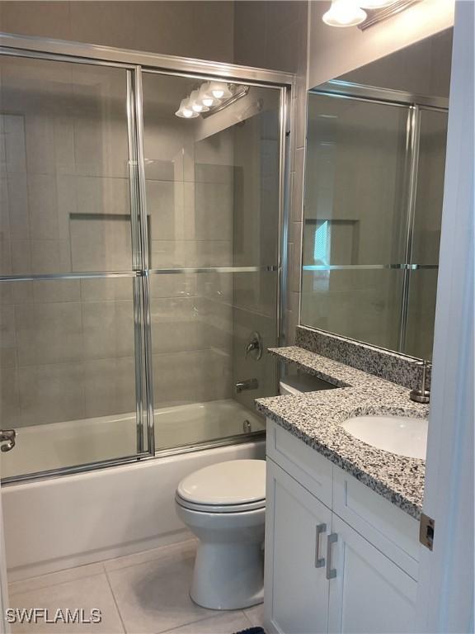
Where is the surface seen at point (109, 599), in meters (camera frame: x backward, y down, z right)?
(-1.95, 1.09, -0.50)

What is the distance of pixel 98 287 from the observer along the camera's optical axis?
9.00 ft

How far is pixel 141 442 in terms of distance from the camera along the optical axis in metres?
2.46

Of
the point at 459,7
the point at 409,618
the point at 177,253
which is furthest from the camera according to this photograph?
the point at 177,253

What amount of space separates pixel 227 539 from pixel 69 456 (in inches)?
37.2

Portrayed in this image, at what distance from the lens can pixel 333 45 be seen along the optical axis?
212 centimetres

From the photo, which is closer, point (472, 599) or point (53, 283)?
point (472, 599)

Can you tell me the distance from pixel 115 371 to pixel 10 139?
131 centimetres

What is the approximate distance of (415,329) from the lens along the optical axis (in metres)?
1.80

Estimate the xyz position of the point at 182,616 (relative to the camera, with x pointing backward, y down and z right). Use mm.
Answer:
(-1876, 1108, -203)

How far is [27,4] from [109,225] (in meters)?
1.18

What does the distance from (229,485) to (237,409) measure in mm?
852

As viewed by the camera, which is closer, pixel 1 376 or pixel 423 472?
pixel 423 472

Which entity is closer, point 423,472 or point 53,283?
point 423,472

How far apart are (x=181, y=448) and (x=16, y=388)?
100 cm

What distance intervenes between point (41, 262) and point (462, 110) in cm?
242

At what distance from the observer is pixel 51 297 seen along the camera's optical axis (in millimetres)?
2721

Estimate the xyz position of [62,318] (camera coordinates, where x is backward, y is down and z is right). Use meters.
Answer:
(-2.76, 0.01, -0.96)

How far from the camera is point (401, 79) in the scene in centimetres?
181

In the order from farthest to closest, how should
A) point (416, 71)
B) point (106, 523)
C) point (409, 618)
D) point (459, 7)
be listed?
point (106, 523), point (416, 71), point (409, 618), point (459, 7)

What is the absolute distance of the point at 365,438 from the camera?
1.55 metres

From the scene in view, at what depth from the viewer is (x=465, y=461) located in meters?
0.69

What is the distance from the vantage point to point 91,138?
2543 mm
